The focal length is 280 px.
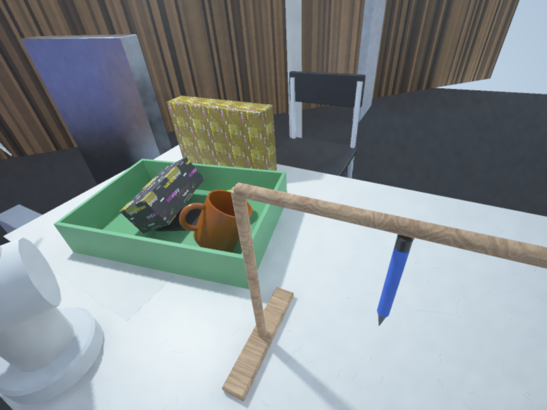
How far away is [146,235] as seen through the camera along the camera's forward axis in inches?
23.12

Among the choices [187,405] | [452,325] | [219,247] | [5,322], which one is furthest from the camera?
[219,247]

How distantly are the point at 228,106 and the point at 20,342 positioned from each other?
543 mm

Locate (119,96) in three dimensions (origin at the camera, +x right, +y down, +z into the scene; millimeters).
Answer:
(-793, -561, 1443)

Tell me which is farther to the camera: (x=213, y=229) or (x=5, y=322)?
(x=213, y=229)

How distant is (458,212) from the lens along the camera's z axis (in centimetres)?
58.5

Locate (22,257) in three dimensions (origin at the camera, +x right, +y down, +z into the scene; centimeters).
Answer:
(-26.6, 5.6, 29.7)

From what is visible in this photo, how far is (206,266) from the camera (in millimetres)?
460

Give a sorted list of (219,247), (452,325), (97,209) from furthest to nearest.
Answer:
(97,209) > (219,247) > (452,325)

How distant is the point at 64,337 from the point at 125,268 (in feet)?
0.545

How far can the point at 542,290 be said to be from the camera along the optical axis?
1.408 ft

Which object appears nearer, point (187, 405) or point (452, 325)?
point (187, 405)

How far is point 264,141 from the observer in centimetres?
64.5

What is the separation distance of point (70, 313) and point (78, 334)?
4.4cm

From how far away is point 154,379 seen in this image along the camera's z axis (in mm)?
364

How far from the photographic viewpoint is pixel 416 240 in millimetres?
529

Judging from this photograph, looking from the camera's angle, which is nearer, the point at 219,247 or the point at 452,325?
the point at 452,325

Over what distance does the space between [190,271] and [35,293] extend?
0.219m

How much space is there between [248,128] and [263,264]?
316 millimetres

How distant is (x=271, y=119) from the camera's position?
0.650m

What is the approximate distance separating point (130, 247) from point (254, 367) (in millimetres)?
297

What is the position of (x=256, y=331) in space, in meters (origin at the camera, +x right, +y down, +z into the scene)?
(-0.024, 0.178, 0.395)

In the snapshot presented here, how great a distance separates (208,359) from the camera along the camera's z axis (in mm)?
380
